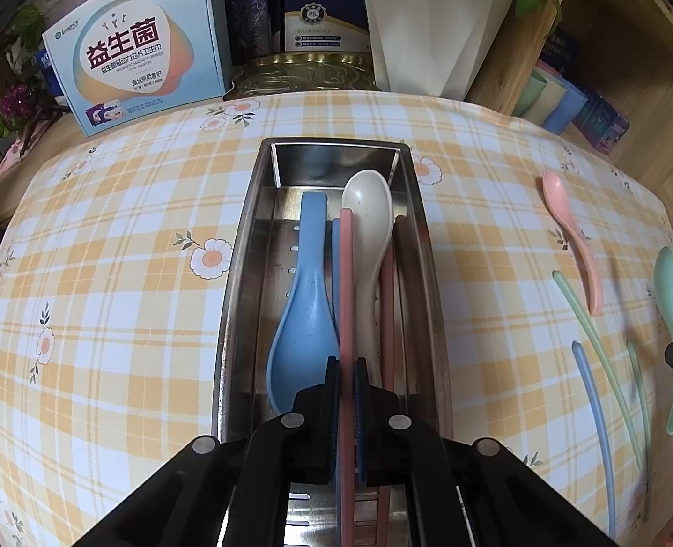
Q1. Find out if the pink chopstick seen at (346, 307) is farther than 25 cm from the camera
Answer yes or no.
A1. no

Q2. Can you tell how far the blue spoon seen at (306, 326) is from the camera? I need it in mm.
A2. 139 mm

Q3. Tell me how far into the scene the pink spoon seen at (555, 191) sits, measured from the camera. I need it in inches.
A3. 8 in

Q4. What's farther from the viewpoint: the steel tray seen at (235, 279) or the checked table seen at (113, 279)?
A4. the checked table

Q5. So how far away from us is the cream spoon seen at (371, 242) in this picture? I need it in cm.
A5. 16 cm

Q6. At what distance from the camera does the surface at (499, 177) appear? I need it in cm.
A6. 23 cm

